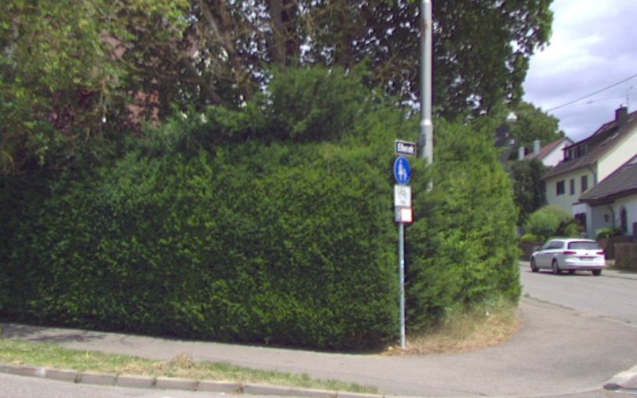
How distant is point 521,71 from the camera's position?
1987 centimetres

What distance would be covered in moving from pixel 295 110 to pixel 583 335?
5.71m

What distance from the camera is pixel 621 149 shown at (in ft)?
196

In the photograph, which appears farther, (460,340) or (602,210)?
(602,210)

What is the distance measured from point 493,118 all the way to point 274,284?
22.7 ft

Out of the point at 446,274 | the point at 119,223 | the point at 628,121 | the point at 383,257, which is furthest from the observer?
the point at 628,121

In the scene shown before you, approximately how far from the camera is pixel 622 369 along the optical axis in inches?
398

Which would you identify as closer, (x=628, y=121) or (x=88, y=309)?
(x=88, y=309)

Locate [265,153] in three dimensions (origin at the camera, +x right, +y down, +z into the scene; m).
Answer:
(-0.88, -0.72, 12.93)

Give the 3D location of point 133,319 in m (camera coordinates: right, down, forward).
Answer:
(-3.41, 2.17, 14.24)

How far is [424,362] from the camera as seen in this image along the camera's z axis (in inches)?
422

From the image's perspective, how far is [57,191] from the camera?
1571cm

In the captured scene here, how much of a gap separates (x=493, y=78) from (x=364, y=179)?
8.62m

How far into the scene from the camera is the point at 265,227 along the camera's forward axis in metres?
12.5

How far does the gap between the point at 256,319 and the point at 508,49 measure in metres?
9.89

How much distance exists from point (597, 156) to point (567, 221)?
8134mm

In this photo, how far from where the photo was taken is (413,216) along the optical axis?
12198mm

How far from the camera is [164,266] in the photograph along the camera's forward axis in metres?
13.8

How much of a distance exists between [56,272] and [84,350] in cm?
436

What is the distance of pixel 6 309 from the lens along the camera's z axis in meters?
16.4

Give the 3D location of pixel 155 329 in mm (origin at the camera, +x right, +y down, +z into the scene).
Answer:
(-2937, 2279, 13958)

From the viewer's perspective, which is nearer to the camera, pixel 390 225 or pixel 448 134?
pixel 390 225

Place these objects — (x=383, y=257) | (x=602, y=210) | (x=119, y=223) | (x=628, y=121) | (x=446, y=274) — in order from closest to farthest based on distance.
(x=383, y=257), (x=446, y=274), (x=119, y=223), (x=602, y=210), (x=628, y=121)
